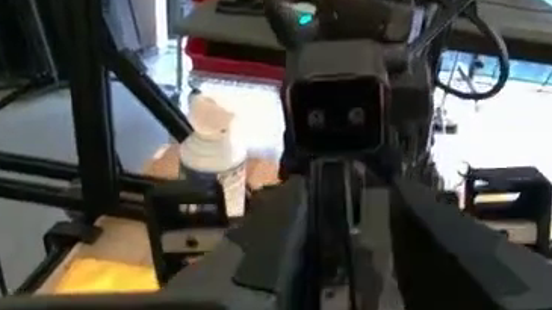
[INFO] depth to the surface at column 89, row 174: 614 millimeters.
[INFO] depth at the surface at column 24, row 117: 2573 millimeters.
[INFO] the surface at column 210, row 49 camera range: 955 millimeters.
